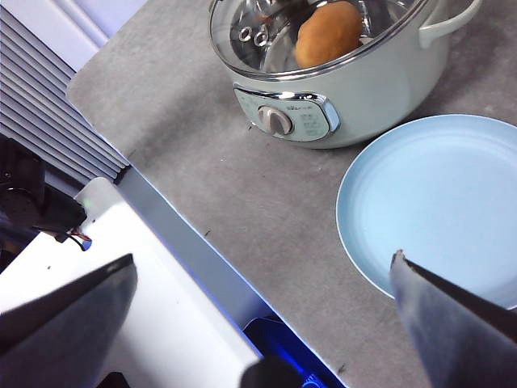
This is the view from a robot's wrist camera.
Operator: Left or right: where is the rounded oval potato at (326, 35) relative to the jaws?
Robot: Should be right.
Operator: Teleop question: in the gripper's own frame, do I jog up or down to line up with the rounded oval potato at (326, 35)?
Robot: You'd move up.
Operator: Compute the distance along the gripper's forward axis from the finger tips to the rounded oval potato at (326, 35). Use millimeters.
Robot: 300 mm more.
